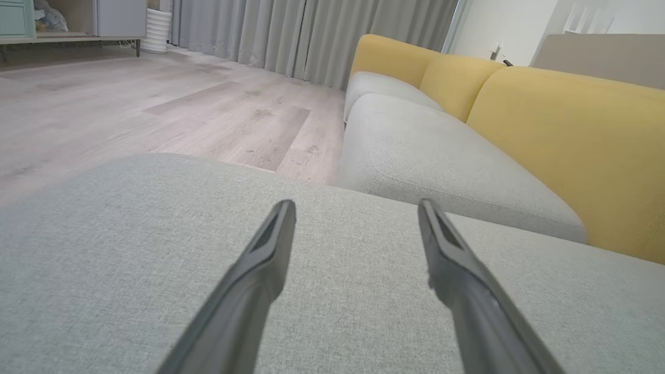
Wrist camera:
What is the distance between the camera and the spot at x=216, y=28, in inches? 134.1
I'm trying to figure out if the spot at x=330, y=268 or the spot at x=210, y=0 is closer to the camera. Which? spot at x=330, y=268
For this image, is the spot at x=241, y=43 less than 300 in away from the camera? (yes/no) Yes.
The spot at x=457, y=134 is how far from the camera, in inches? 40.3
